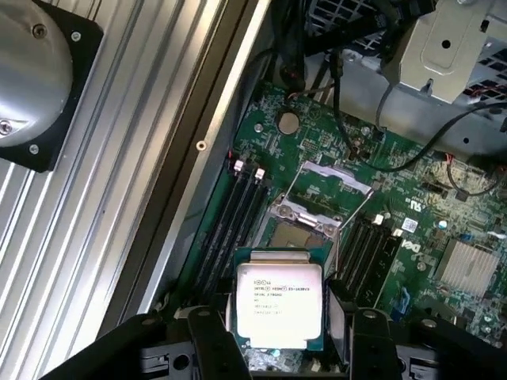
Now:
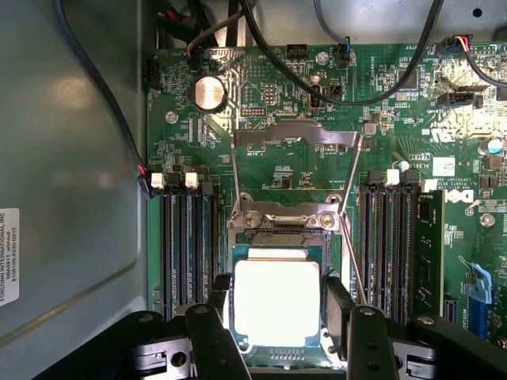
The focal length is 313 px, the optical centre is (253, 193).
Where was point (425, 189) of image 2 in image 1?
[394, 234]
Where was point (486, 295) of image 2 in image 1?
[403, 308]
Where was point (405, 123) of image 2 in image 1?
[398, 190]
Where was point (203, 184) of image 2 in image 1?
[267, 180]
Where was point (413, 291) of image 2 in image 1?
[362, 291]
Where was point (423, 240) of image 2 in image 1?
[380, 263]
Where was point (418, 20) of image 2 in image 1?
[431, 131]
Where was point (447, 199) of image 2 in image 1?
[403, 245]
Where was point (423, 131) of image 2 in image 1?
[406, 199]
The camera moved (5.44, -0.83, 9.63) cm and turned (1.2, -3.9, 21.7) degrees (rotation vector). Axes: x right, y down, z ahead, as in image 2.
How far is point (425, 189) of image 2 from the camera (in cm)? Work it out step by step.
Match in image 1: (394, 234)
Lens distortion: small
Corrected for the turn = (394, 234) rotated by (-1.2, 3.9, -21.7) degrees = (427, 181)
Shift in y = 181 - 189 = -8 px, too small to triangulate
Estimated depth ≈ 17.1 cm
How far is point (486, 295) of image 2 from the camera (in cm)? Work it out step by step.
Match in image 1: (403, 308)
Lens distortion: small
Corrected for the turn = (403, 308) rotated by (-1.2, 3.9, -21.7) degrees = (466, 249)
Shift in y = 249 - 295 = -46 px
Pixels from centre = 249 - 193 = 56 px
Depth = (focal length · move down - pixels from centre · move ahead) / shift = (313 · (-0.83) - 56 · 9.63) / (-46) = (-259.79 - 539.28) / (-46) = -799.07 / (-46) = 17.4 cm
